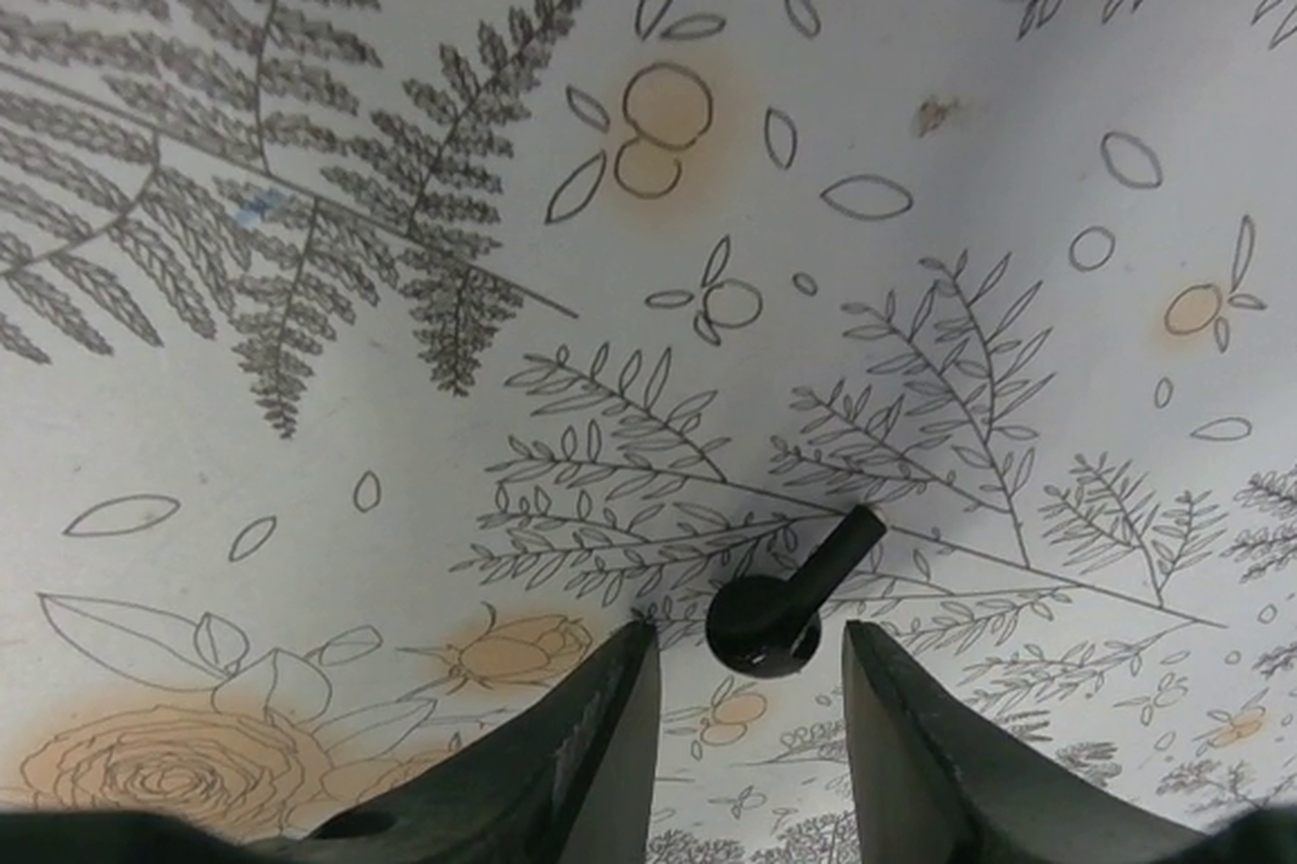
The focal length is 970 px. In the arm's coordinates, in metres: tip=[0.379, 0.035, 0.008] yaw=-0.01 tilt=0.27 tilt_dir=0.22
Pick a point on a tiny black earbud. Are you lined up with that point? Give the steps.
Tiny black earbud: pixel (761, 618)
Spot straight below the gripper: (748, 635)
Gap right in the image ≈ 0.001 m
Gap up in the image ≈ 0.007 m
Image right, in the arm's axes = (cos(yaw), sin(yaw)) = (cos(-0.01), sin(-0.01)) = (1.000, -0.010)
Image up, in the arm's axes = (-sin(yaw), cos(yaw)) = (0.010, 1.000)
Move = gap right · image right + gap up · image up = 0.001 · (1.000, -0.010) + 0.007 · (0.010, 1.000) = (0.001, 0.007) m
New position = tip + move = (0.379, 0.035) + (0.001, 0.007) = (0.380, 0.042) m
Distance to move = √(0.001² + 0.007²) = 0.007 m
Lined up (within 0.02 m)? 0.007 < 0.02, so yes
